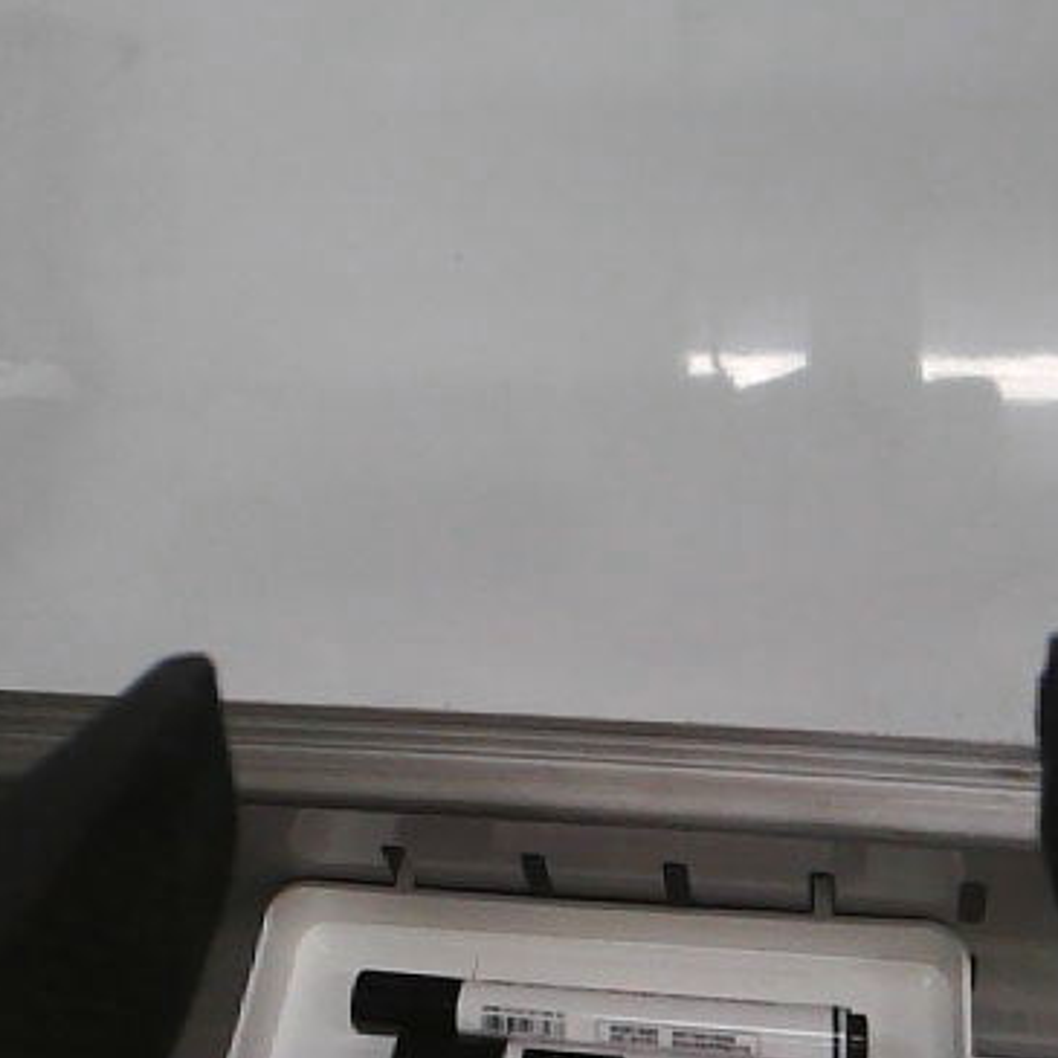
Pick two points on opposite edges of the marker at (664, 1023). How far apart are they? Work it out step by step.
Physical size ≈ 14.4 cm
Edges: (351, 1000), (869, 1039)
Size in pixels = √((869 - 351)² + (1039 - 1000)²) = 519 px
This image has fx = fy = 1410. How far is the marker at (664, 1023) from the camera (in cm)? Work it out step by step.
Distance from the camera = focal length · physical size / size in pixels = 1410 · 14.4 / 519 = 39.1 cm
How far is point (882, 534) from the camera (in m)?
0.27
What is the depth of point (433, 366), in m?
0.28
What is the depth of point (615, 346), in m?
0.27
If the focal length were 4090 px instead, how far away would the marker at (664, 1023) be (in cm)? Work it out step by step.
Distance from the camera = focal length · physical size / size in pixels = 4090 · 14.4 / 519 = 113.5 cm
